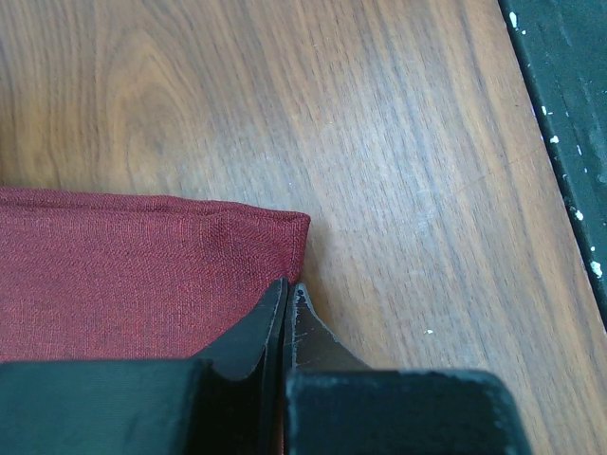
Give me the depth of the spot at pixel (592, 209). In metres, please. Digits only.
0.157

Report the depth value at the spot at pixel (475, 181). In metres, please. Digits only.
0.163

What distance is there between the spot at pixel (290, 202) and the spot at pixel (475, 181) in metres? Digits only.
0.083

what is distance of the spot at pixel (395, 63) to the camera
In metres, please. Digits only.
0.169

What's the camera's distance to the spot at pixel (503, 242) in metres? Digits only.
0.161

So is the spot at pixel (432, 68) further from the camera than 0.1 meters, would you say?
yes

